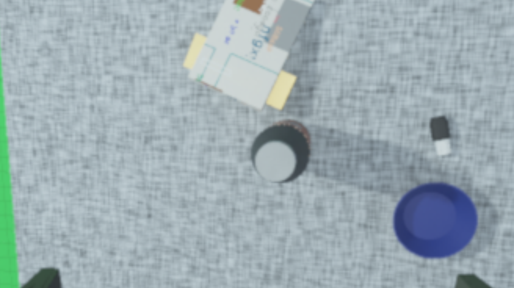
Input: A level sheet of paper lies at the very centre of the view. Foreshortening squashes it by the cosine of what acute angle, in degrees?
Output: 9 deg
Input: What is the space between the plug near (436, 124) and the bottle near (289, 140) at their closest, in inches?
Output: 4.6 in
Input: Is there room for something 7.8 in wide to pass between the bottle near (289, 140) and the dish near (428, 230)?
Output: nope
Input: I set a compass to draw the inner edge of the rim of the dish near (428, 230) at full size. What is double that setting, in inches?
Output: 3.0 in
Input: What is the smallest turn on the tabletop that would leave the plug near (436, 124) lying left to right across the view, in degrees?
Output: 77 deg
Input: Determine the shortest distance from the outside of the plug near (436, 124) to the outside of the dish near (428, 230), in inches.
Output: 1.1 in
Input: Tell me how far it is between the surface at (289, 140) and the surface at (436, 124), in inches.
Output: 7.1 in
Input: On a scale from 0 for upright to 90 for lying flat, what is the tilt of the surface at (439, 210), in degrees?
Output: 90 deg
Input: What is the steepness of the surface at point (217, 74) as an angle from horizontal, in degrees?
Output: 17 deg
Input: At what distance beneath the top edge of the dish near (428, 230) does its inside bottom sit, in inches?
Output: 0.8 in
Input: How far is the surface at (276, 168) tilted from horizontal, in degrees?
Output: 0 deg
